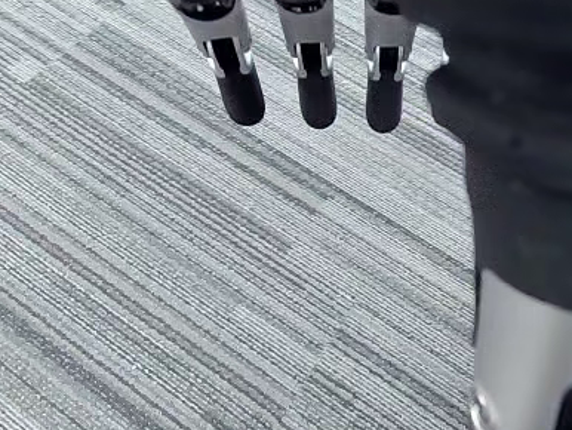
Let me know the depth of pixel x=369, y=194. [mm] No need to be exact. approx. 510mm
Range to pixel x=98, y=85? [mm] No need to be exact. approx. 594mm
So how far is pixel x=291, y=203 from pixel x=221, y=30? [mm] No need to be exact. approx. 384mm
Estimate how far from the lens pixel x=110, y=375 is. [mm] No need to be exact. approx. 456mm
How far back is pixel x=291, y=203 relative to pixel x=221, y=30, as seen by the camera? [mm] No need to be exact. approx. 381mm
Give me the range from the camera to pixel x=452, y=301. [mm] No need to be exact. approx. 453mm
